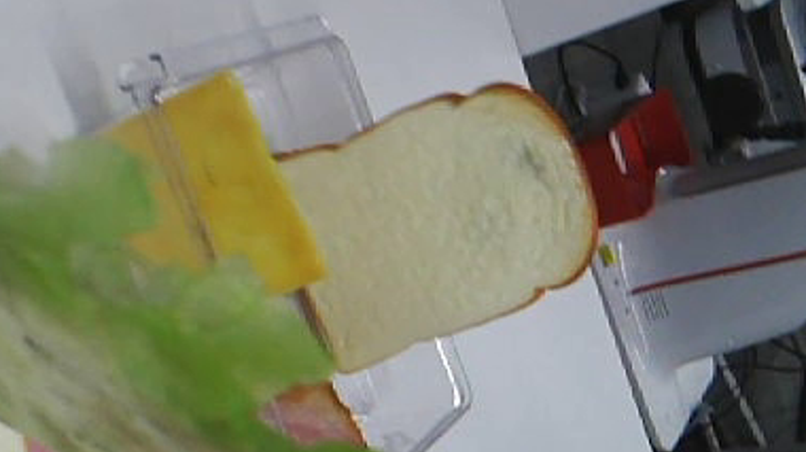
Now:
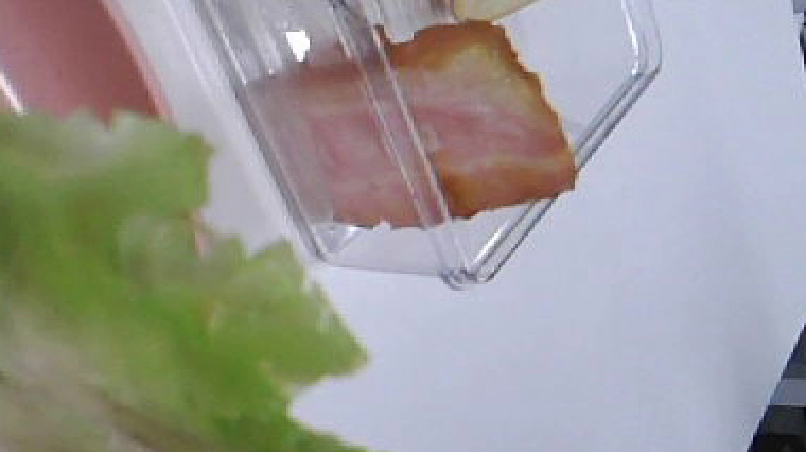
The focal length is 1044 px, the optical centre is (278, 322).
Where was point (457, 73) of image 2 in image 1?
[309, 405]
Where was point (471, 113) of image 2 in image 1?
[318, 428]
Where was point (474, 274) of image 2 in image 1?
out of view
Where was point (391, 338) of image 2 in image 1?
out of view
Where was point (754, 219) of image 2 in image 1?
out of view
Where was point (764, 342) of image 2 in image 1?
out of view
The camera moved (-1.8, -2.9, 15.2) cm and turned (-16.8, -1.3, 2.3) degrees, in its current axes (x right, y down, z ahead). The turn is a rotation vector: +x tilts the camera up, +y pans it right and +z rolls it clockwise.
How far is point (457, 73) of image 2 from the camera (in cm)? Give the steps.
Same point in image 1: (309, 405)
Lens distortion: small
Without the rotation = (309, 405) rotated by (16.8, 1.3, -2.3) degrees = (331, 93)
Shift in x = 331 - 457 = -126 px
Pixels from centre = 331 - 278 = 53 px
Depth = (focal length * move right - pixels from centre * move ahead) / shift = (1044 * (-1.8) - 53 * 15.2) / (-126) = (-1879.2 - 805.6) / (-126) = -2684.8 / (-126) = 21.3 cm
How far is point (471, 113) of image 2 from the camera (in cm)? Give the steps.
Same point in image 1: (318, 428)
Lens distortion: small
Without the rotation = (318, 428) rotated by (16.8, 1.3, -2.3) degrees = (341, 117)
Shift in x = 341 - 471 = -130 px
Pixels from centre = 341 - 278 = 63 px
Depth = (focal length * move right - pixels from centre * move ahead) / shift = (1044 * (-1.8) - 63 * 15.2) / (-130) = (-1879.2 - 957.6) / (-130) = -2836.8 / (-130) = 21.8 cm
